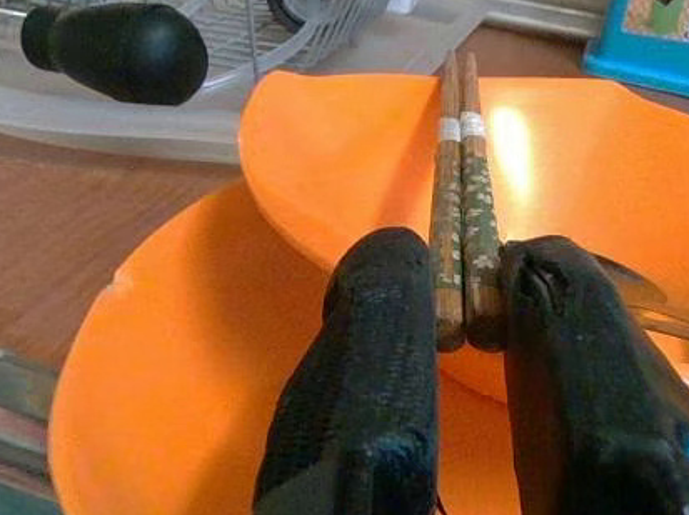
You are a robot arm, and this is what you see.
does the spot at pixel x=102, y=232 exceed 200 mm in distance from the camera Yes
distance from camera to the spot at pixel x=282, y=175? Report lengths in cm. Maybe 17.1 cm.
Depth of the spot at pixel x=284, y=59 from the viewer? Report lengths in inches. Estimated at 13.7 in.
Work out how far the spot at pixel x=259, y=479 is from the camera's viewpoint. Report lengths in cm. Its depth is about 6.3 cm.
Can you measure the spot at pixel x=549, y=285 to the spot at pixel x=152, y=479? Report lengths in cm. It comes to 9.3 cm.
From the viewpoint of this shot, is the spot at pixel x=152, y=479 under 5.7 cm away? No
